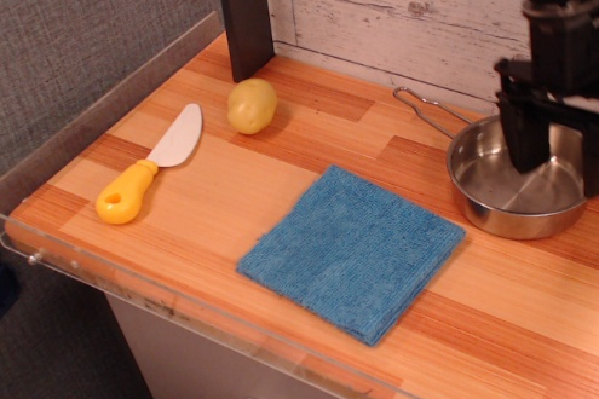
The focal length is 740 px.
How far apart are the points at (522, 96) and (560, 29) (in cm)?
6.6
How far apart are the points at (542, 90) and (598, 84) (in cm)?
3.0
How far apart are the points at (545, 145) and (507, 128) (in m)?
0.03
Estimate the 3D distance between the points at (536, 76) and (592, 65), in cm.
3.0
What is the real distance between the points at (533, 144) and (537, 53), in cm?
7.2
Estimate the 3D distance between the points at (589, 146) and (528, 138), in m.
0.06
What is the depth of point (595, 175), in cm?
40.9
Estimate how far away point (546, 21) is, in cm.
37.8
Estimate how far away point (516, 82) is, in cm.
44.4
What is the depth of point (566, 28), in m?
0.38
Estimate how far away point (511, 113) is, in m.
0.44
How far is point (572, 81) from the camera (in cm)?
39.7
